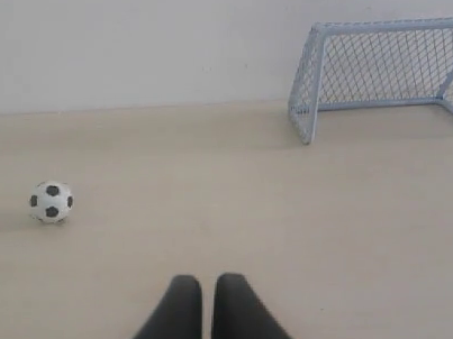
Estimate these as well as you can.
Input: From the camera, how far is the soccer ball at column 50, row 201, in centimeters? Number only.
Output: 47.1
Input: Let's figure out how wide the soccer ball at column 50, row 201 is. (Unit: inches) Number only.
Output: 1.4
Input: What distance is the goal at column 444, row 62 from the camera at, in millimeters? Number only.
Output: 676
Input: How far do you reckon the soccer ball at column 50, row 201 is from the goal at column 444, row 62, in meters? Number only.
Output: 0.497
